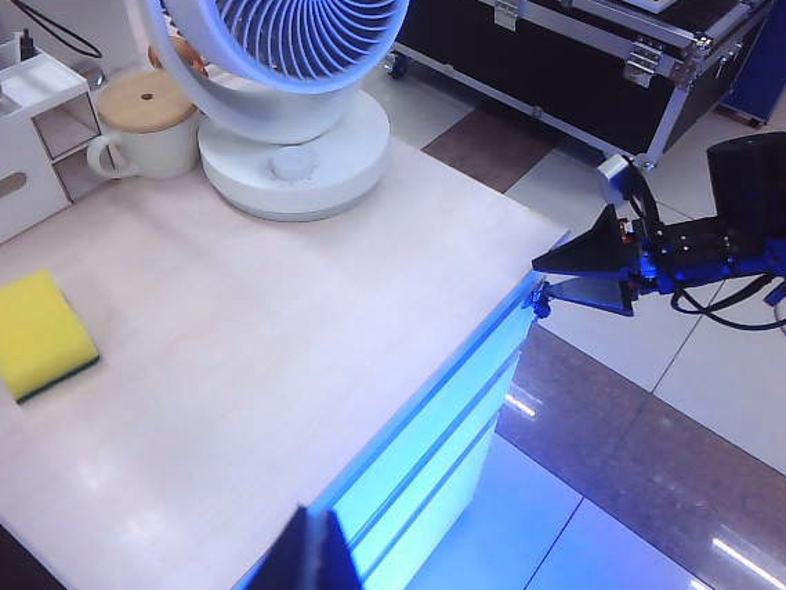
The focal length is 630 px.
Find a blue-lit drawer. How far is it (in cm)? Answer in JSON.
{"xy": [397, 511], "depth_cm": 71.0}
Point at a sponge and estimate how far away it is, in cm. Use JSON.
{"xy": [37, 341], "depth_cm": 50.6}
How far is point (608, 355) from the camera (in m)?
1.498
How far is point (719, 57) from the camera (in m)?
1.619
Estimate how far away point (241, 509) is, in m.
0.453
